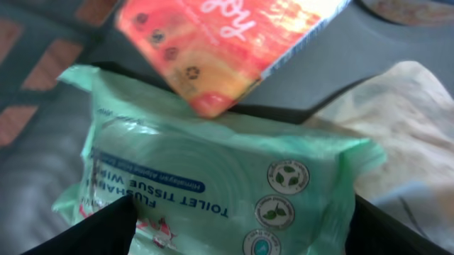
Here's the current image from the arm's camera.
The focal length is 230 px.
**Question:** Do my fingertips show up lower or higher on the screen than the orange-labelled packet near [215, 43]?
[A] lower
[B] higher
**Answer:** [A]

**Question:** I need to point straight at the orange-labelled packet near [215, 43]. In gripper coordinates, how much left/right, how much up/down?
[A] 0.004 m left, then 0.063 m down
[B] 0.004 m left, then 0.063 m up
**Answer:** [B]

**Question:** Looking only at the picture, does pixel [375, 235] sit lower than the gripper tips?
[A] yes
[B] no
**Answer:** [A]

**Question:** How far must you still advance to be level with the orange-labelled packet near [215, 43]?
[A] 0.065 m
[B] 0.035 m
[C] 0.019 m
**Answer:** [C]

